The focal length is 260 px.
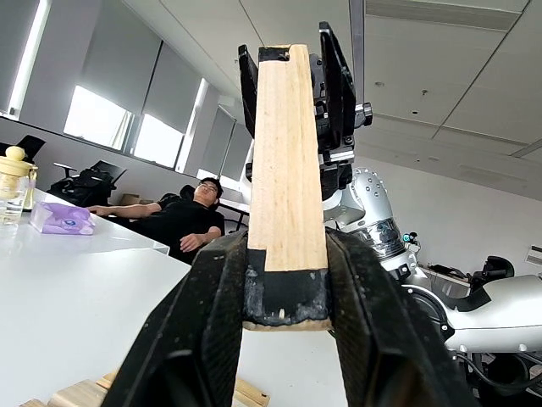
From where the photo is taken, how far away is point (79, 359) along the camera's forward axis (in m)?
0.313

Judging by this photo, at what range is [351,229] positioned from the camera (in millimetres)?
320

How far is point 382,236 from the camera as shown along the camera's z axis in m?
0.313

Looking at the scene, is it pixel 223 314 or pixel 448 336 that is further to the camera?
pixel 448 336

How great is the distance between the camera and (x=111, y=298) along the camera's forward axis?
46.2 cm

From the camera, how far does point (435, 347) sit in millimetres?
51

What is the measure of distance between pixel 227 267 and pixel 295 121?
7.8 cm

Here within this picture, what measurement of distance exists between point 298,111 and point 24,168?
79.5 cm

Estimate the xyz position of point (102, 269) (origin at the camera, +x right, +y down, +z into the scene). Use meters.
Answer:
(-0.387, 0.106, 0.560)

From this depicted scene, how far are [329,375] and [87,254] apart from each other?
0.590 m

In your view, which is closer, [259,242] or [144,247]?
[259,242]

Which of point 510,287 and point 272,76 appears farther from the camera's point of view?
point 510,287

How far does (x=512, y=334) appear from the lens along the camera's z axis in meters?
0.272

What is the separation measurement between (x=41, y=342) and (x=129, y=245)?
0.466 meters

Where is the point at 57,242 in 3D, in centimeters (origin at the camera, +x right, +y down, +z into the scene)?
(-53.8, 5.2, 61.8)

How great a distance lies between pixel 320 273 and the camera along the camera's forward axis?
0.081 metres

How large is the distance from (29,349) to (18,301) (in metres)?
0.118

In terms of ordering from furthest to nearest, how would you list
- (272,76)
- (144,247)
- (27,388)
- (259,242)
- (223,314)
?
(144,247)
(27,388)
(272,76)
(259,242)
(223,314)

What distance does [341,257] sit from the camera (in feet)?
0.230

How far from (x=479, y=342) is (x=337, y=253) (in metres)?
0.315

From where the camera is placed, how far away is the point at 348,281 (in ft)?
0.211

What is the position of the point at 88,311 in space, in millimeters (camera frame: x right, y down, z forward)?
(-303, 144, 405)

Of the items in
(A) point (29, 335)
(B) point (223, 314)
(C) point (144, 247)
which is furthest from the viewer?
(C) point (144, 247)
